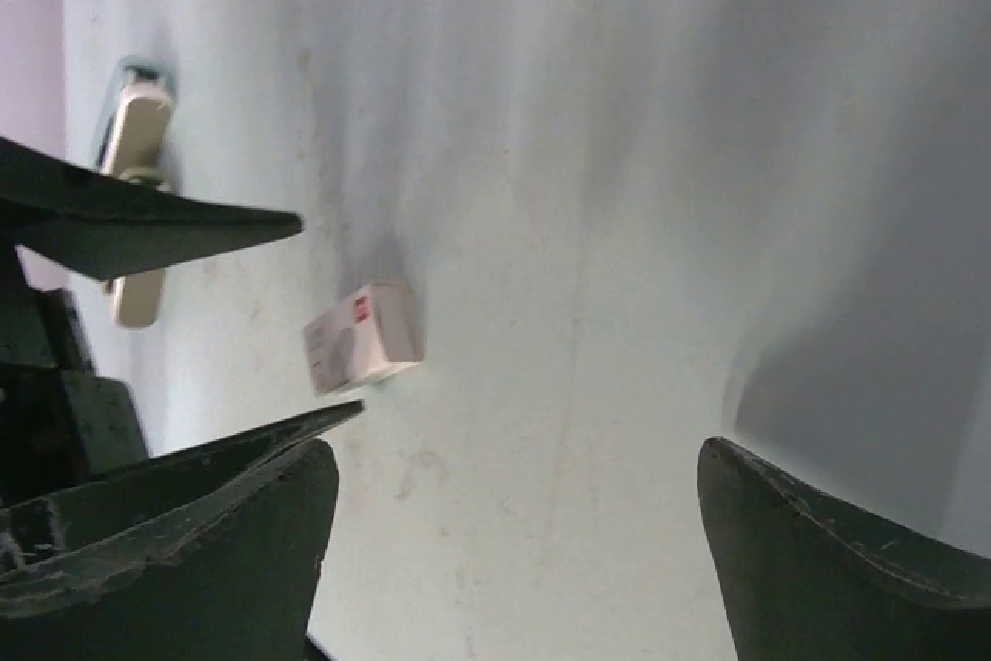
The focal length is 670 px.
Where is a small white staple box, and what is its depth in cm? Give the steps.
Location: (364, 338)
Edge pixels: (349, 296), (375, 381)
Size in pixels = √((375 − 349)² + (381 − 296)²) = 89 px
Real size ≈ 3.3 cm
Distance from the camera = focal length × real size ÷ size in pixels = 670 × 3.3 ÷ 89 = 24.8 cm
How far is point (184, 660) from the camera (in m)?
0.084
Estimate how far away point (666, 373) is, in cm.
16.7
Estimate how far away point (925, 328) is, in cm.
12.5
